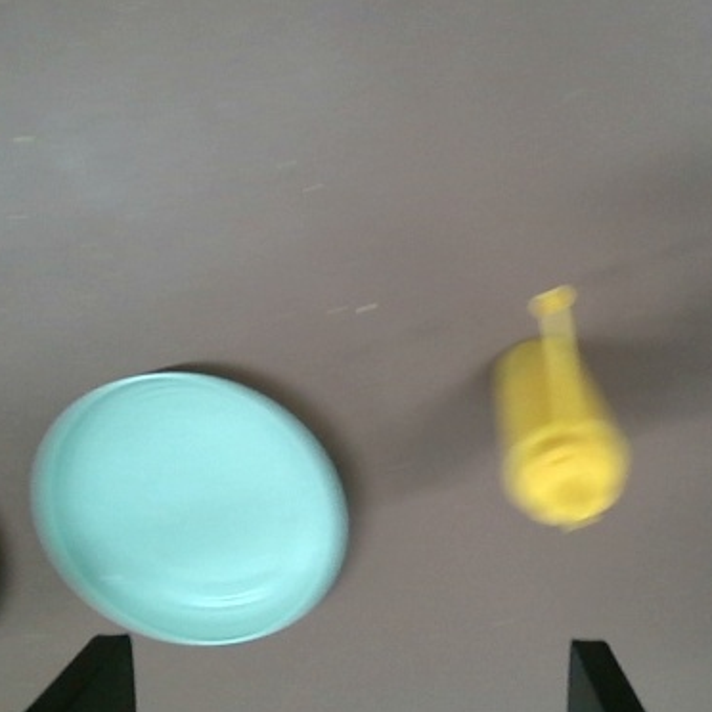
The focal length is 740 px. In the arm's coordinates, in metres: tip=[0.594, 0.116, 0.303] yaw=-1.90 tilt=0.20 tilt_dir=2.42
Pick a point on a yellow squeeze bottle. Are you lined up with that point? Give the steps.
Yellow squeeze bottle: at (563, 441)
Spot straight below the gripper: (424, 335)
Error right in the picture ≈ 0.067 m
Error up in the picture ≈ -0.012 m
Picture right, in the arm's axes = (cos(yaw), sin(yaw)) = (cos(-1.90), sin(-1.90)) = (-0.323, -0.946)
Picture up, in the arm's axes = (-sin(yaw), cos(yaw)) = (0.946, -0.323)
Move = error right · picture right + error up · picture up = 0.067 · (-0.323, -0.946) + (-0.012) · (0.946, -0.323) = (-0.033, -0.060) m
Goal = tip + move = (0.594, 0.116) + (-0.033, -0.060) = (0.561, 0.056) m
Length of the move = √((-0.033)² + (-0.060)²) = 0.068 m
Lined up (within 0.02 m)? 0.068 ≥ 0.02, so no
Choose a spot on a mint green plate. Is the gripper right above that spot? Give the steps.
Mint green plate: at (194, 517)
Spot straight below the gripper: (424, 335)
Error right in the picture ≈ -0.156 m
Error up in the picture ≈ -0.127 m
Picture right, in the arm's axes = (cos(yaw), sin(yaw)) = (cos(-1.90), sin(-1.90)) = (-0.323, -0.946)
Picture up, in the arm's axes = (-sin(yaw), cos(yaw)) = (0.946, -0.323)
Move = error right · picture right + error up · picture up = -0.156 · (-0.323, -0.946) + (-0.127) · (0.946, -0.323) = (-0.070, 0.189) m
Goal = tip + move = (0.594, 0.116) + (-0.070, 0.189) = (0.524, 0.305) m
Length of the move = √((-0.070)² + 0.189²) = 0.202 m
Lined up (within 0.02 m)? 0.202 ≥ 0.02, so no
